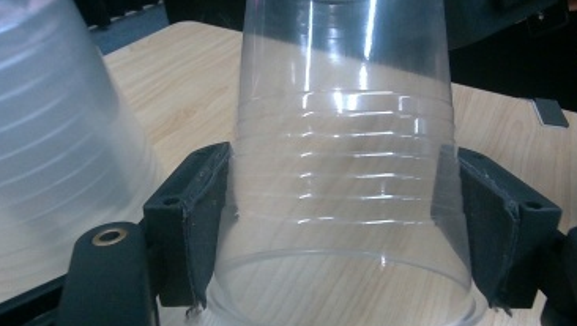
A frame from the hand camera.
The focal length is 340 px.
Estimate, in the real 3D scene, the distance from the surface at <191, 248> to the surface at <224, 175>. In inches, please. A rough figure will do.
Roughly 1 inch.
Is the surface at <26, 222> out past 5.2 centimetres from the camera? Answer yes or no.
Yes.
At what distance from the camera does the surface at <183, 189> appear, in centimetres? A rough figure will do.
Around 8 centimetres.
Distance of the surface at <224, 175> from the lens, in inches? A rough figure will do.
Estimated at 4 inches.
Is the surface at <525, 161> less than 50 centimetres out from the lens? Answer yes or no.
Yes.
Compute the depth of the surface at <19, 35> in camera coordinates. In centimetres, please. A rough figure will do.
Its depth is about 7 centimetres.
